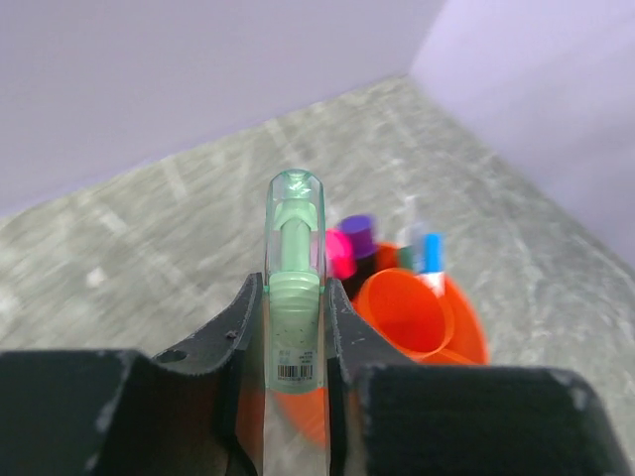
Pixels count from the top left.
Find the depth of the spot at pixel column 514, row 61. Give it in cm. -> Approx. 59.8 cm
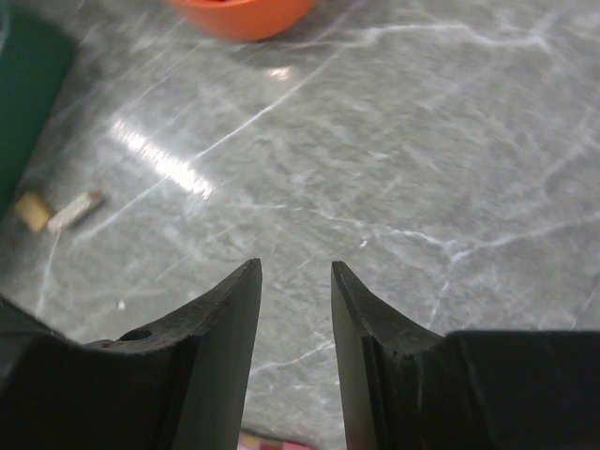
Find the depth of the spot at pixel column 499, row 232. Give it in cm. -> Approx. 34.4 cm
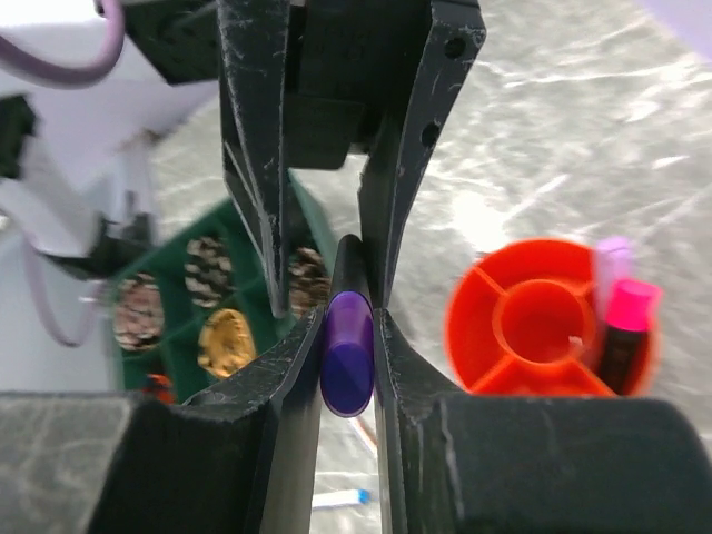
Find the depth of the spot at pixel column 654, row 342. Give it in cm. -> Approx. 30.3 cm
